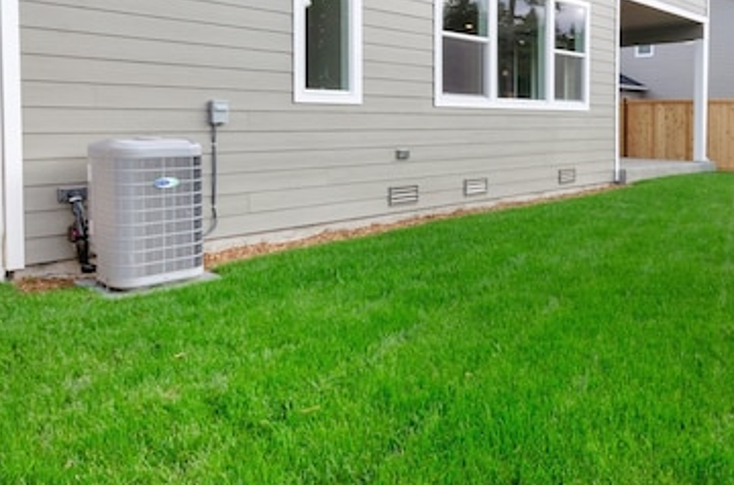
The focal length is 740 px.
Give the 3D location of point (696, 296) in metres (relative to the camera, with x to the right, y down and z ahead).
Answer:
(1.85, 0.30, 3.95)

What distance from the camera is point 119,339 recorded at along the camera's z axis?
3.54 meters

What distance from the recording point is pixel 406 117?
716 centimetres

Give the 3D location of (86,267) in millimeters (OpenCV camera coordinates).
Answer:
(-1734, 156, 4913)

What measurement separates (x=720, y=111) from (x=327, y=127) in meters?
10.3

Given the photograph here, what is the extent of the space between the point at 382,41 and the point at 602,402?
16.3 ft

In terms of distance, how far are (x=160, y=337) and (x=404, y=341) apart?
113cm

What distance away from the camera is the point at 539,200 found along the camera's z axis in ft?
28.7

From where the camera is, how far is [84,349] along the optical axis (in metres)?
3.42

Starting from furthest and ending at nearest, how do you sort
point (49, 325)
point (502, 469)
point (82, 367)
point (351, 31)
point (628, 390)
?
point (351, 31)
point (49, 325)
point (82, 367)
point (628, 390)
point (502, 469)

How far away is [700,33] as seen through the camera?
12.5m

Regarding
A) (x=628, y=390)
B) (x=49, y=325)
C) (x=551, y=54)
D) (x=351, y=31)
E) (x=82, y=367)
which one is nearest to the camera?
(x=628, y=390)

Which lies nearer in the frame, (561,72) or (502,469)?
(502,469)

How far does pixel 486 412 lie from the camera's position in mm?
2524

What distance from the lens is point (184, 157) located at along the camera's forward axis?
4592mm

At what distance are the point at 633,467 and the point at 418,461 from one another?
0.64 metres

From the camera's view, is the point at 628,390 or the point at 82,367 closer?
the point at 628,390

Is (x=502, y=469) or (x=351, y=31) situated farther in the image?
(x=351, y=31)

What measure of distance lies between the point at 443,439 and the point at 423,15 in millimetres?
5677

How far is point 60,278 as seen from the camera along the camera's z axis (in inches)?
194

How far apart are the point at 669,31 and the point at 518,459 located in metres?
12.8

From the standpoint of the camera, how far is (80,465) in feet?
7.69

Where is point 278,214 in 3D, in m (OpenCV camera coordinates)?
(-0.70, -0.23, 6.11)
